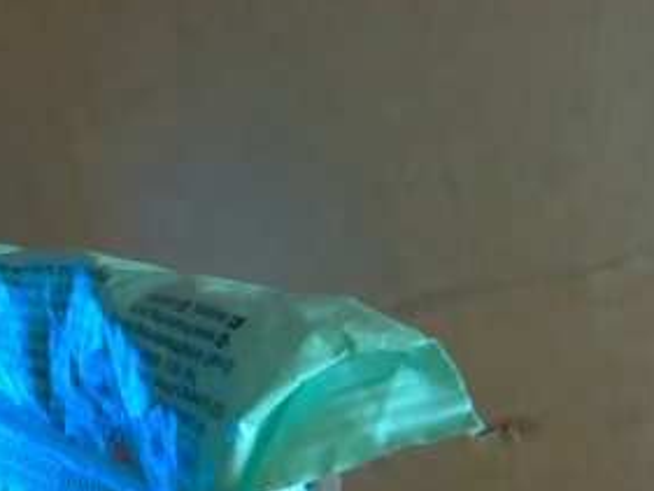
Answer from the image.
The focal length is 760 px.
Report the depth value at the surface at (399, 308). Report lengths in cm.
23.3 cm
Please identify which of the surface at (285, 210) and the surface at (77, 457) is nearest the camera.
the surface at (77, 457)
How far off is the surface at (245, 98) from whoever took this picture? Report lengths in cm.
22.8 cm
